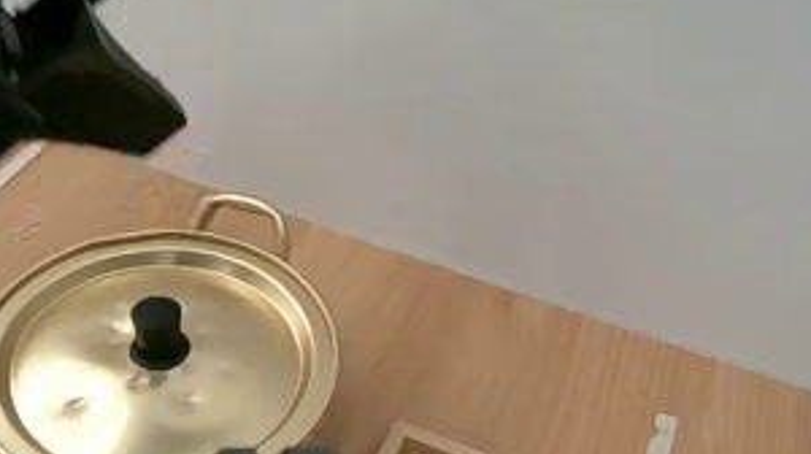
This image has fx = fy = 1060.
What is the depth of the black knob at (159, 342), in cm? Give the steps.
Real span ≈ 3.2 cm
Endpoints: (159, 298), (159, 368)
Apparent span = 368 − 298 = 70 px
Distance = focal length × real span ÷ apparent span = 1060 × 3.2 ÷ 70 = 48.5 cm
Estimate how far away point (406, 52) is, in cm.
58.1
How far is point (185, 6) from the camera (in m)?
0.621
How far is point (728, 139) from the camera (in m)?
0.535
